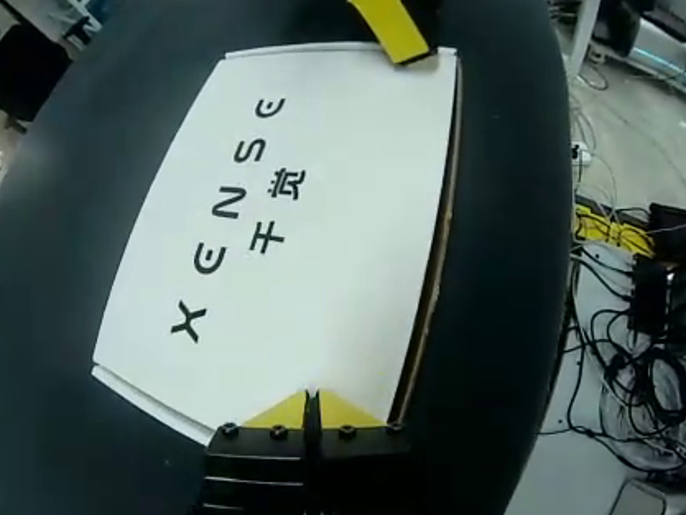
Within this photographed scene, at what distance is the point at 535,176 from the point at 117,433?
0.952ft

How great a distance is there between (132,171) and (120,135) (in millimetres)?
63

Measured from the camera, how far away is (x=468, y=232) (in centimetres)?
15.9

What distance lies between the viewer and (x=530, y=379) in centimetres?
13.1

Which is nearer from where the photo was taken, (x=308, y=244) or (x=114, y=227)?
(x=308, y=244)

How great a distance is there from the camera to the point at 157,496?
0.485ft

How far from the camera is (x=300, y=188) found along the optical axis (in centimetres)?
15.7

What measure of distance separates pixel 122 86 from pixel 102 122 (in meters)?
0.052

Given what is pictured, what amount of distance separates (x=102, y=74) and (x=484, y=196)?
0.472 meters

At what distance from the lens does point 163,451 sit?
0.157 m

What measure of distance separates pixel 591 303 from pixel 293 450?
91.5 centimetres

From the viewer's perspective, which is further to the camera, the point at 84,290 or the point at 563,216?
the point at 84,290

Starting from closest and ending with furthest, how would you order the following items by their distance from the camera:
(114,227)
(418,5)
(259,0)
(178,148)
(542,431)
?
(418,5), (178,148), (114,227), (259,0), (542,431)

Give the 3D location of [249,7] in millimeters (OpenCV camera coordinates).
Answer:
(-90, -262, 282)

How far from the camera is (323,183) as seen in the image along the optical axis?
155mm

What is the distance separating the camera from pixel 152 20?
350mm

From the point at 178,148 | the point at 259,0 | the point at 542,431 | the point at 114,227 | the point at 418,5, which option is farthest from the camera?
the point at 542,431

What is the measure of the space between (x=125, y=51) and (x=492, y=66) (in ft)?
1.432

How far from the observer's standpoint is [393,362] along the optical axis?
0.127 meters

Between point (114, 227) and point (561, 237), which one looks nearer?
point (561, 237)

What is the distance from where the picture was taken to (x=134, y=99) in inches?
10.90

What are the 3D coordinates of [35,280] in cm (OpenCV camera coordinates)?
(-29.5, 1.9, 23.6)

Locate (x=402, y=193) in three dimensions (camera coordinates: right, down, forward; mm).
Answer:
(26, -27, 145)
